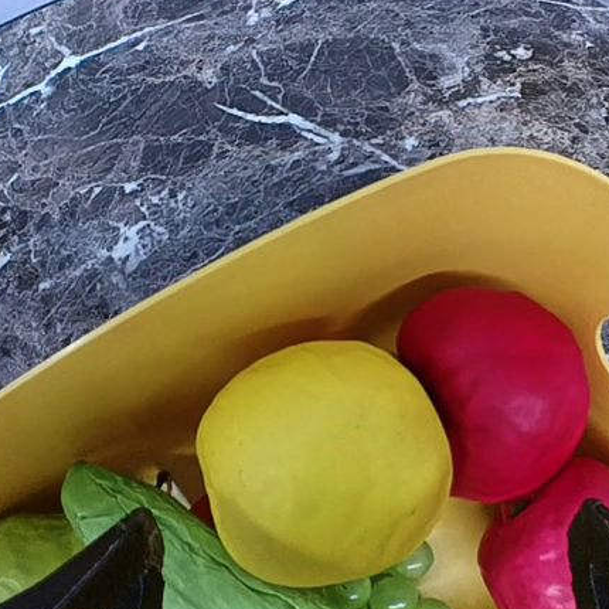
Holding the gripper in place, would the yellow lemon need a rightward shift to come in line with it? Write 1 for yes and 0 for no.
1
Is the red tomato at (499, 364) on the right-hand or left-hand side of the yellow lemon in this picture?
Right.
